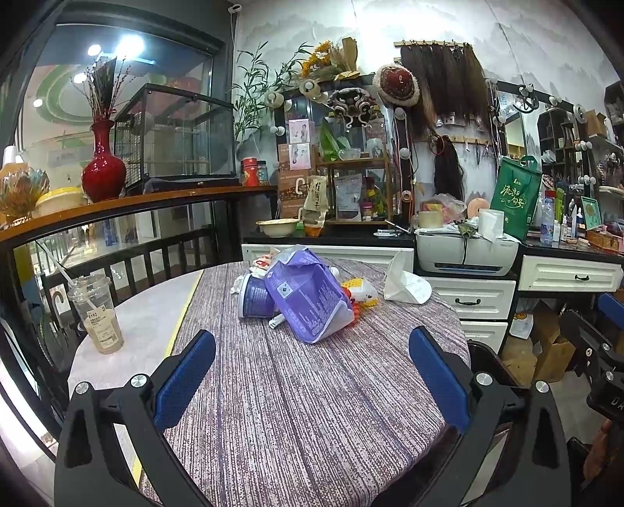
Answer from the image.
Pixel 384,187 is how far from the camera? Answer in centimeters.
109.0 cm.
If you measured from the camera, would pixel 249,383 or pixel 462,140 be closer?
Pixel 249,383.
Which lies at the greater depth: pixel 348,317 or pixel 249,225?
Pixel 249,225.
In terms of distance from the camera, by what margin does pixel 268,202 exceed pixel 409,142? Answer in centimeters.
45.6 cm.
